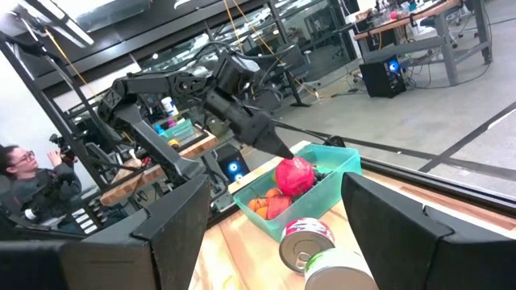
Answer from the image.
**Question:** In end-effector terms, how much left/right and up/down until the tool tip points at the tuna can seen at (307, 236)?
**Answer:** 6.2 cm right and 20.4 cm down.

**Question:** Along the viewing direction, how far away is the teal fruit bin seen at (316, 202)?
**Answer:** 49.9 cm.

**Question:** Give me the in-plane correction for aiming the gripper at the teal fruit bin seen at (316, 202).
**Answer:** 10.2 cm right and 22.6 cm down.

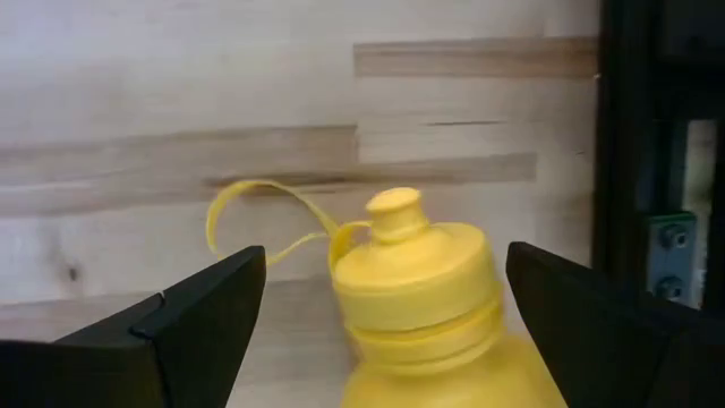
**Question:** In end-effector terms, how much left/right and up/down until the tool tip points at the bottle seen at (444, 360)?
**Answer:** 1.4 cm right and 2.5 cm down.

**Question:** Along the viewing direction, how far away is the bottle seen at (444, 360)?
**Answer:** 10.6 cm.

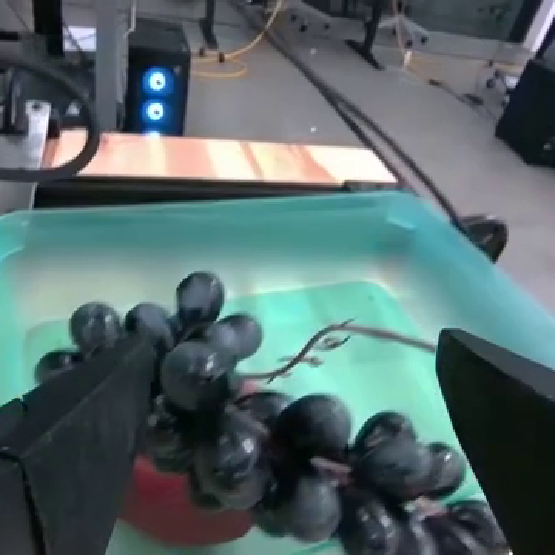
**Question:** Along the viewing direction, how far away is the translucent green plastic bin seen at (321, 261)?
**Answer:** 34.1 cm.

